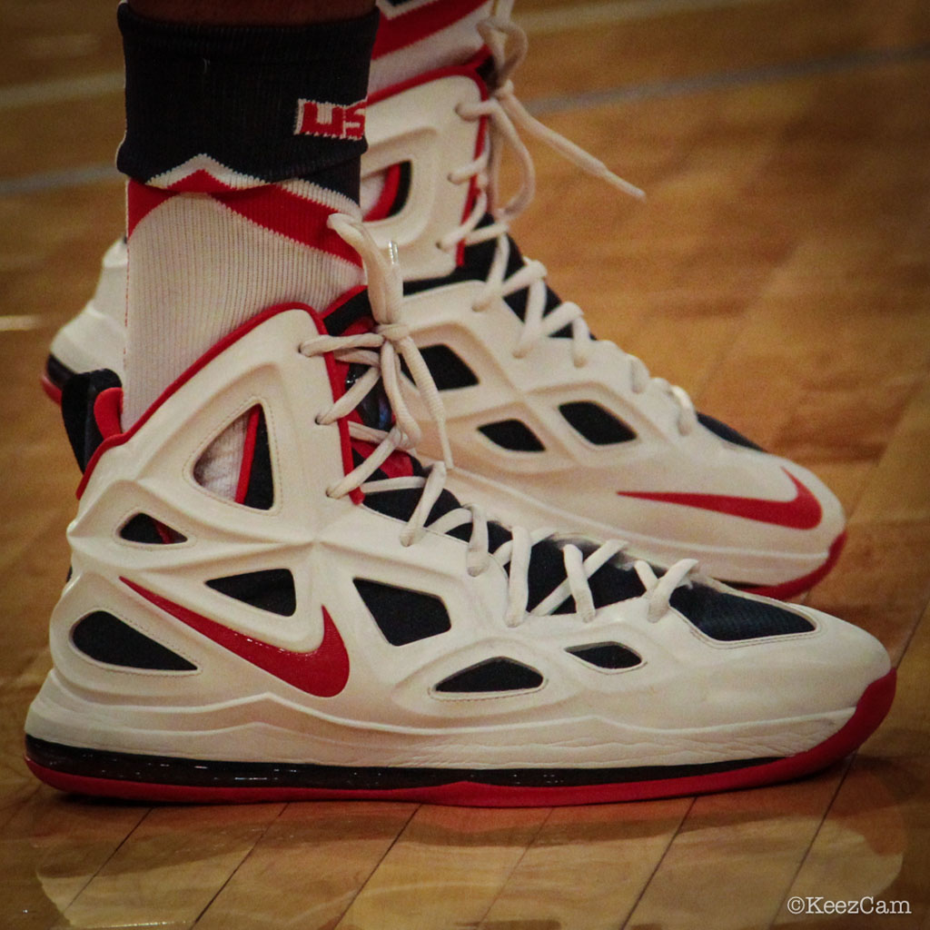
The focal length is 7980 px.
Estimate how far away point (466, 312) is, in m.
3.21
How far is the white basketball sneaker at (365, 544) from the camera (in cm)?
306.3
